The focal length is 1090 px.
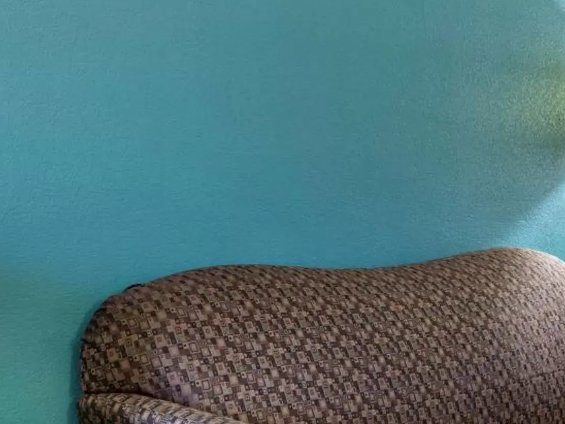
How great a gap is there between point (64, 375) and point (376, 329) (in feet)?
2.21

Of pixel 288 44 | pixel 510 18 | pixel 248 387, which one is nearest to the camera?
pixel 248 387

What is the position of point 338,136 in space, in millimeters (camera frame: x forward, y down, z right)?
(2685, -185, 140)

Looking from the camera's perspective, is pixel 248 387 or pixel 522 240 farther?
pixel 522 240

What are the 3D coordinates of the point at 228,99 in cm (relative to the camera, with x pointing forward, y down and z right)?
(248, -25, -12)

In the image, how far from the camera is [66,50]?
2.24 meters

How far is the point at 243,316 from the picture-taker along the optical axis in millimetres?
2261

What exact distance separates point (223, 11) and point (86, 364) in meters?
0.83

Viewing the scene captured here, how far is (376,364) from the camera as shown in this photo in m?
2.38

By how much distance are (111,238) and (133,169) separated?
0.15m

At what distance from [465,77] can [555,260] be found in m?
0.58

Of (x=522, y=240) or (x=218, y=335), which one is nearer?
(x=218, y=335)

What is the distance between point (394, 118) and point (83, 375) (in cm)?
106

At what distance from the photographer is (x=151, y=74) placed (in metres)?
2.36

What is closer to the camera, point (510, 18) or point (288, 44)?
point (288, 44)

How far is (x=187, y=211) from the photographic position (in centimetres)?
242

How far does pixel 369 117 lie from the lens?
276cm

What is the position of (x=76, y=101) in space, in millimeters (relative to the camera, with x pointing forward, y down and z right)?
(2251, -219, -404)

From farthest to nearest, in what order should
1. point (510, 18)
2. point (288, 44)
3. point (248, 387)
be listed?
point (510, 18) → point (288, 44) → point (248, 387)

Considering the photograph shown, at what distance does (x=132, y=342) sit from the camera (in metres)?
2.16

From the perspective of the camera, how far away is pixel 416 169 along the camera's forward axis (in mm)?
2865

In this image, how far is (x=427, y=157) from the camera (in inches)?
114

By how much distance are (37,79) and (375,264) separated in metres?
0.99
